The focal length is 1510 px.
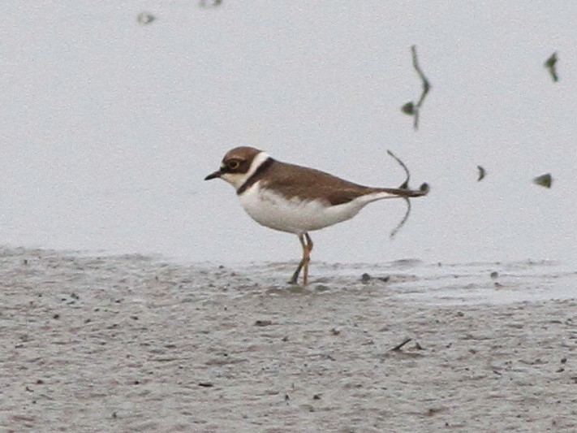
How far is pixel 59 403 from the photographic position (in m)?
7.03

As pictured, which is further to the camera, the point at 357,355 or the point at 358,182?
the point at 358,182

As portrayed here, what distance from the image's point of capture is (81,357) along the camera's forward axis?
7855 mm

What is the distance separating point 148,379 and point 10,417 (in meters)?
0.84

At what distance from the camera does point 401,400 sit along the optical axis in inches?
275

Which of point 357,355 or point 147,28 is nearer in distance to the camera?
point 357,355

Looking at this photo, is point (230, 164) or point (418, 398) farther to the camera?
point (230, 164)

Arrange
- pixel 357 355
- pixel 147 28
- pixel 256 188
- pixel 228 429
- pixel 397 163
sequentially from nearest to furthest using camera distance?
pixel 228 429 → pixel 357 355 → pixel 256 188 → pixel 397 163 → pixel 147 28

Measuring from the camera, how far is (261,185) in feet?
33.6

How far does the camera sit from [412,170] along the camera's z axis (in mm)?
12125

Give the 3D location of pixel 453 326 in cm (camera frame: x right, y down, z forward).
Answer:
(91, 61, 835)

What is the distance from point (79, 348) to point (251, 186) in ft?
8.58

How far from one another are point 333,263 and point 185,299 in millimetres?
1427

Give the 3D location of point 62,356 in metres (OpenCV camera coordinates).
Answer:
(-1.18, 0.73, 7.87)

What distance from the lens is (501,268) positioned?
9.81 m

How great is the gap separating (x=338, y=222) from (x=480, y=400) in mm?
3583

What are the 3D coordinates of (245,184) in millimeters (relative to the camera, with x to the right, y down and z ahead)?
(-299, -226, 10477)

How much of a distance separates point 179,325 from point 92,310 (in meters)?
0.64

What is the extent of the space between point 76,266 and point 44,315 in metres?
1.35

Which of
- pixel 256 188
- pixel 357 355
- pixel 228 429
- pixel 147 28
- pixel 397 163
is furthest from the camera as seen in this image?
pixel 147 28

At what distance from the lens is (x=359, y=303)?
356 inches

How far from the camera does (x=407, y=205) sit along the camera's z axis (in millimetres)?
11602

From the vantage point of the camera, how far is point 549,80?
14.7 metres
